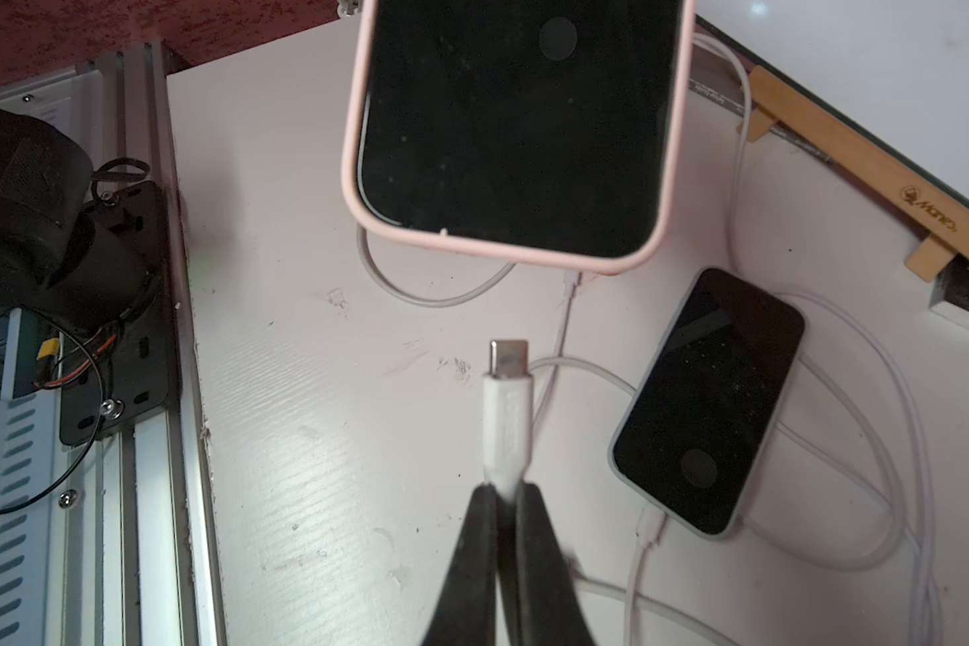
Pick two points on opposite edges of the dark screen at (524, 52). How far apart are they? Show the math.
Physical size: about 7.0 cm
Edges: (360, 30), (687, 74)
Apparent size = sqrt((687 - 360)^2 + (74 - 30)^2) = 330 px
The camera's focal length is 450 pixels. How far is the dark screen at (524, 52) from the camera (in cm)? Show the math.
Depth = focal length * physical size / apparent size = 450 * 7.0 / 330 = 9.5 cm
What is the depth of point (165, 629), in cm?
24.9
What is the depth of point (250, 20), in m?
0.534
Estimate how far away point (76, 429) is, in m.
0.293
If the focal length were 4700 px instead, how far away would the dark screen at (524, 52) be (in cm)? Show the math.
Depth = focal length * physical size / apparent size = 4700 * 7.0 / 330 = 99.7 cm
